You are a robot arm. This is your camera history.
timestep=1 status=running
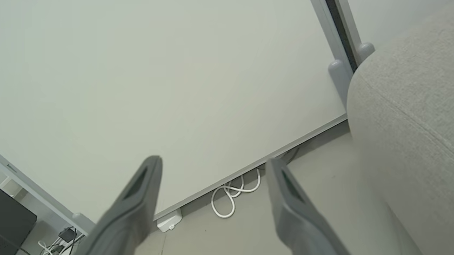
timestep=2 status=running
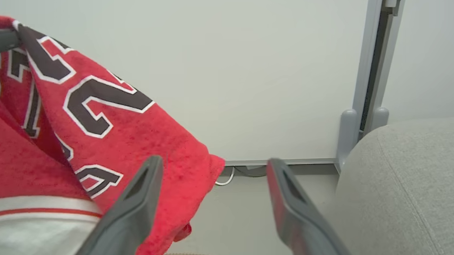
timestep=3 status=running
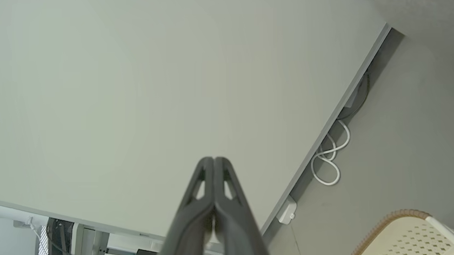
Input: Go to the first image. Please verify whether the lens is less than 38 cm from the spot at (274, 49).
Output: No.
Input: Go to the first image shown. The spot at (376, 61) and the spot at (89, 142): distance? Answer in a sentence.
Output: The Euclidean distance from the spot at (376, 61) to the spot at (89, 142) measures 74.2 cm.
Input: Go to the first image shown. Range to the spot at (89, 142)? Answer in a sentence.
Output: Looking through the camera, the spot at (89, 142) is about 76.8 cm away.
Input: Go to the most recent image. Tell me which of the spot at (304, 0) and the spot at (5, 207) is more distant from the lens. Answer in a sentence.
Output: Measured from the camera, the farther of the spot at (304, 0) and the spot at (5, 207) is the spot at (5, 207).
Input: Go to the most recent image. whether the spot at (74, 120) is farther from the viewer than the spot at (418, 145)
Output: Yes.
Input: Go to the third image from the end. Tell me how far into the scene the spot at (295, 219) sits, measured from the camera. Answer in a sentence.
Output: Looking through the camera, the spot at (295, 219) is about 7.5 cm away.
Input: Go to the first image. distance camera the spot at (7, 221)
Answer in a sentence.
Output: From where the picture was taken, the spot at (7, 221) is about 169.6 cm away.
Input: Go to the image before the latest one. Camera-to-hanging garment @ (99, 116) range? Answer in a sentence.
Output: From the look of it, the hanging garment @ (99, 116) is 16.6 cm from the camera.
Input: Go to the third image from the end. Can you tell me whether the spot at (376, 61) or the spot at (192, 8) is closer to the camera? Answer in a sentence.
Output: Between the spot at (376, 61) and the spot at (192, 8), the one closer to the camera is the spot at (376, 61).
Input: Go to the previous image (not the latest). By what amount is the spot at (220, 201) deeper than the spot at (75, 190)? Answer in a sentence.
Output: The offset in depth of the spot at (220, 201) relative to the spot at (75, 190) is 64.2 cm.
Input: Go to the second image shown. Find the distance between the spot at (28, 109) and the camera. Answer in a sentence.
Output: From where the picture was taken, the spot at (28, 109) is about 16.3 cm away.
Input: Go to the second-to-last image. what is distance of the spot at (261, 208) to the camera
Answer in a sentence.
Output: The camera sees the spot at (261, 208) at a depth of 77.2 cm.
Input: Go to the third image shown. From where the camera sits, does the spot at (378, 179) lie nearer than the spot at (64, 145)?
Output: Yes.
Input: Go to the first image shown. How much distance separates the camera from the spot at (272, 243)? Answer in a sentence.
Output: The distance between the camera and the spot at (272, 243) comes out to 66.2 cm.
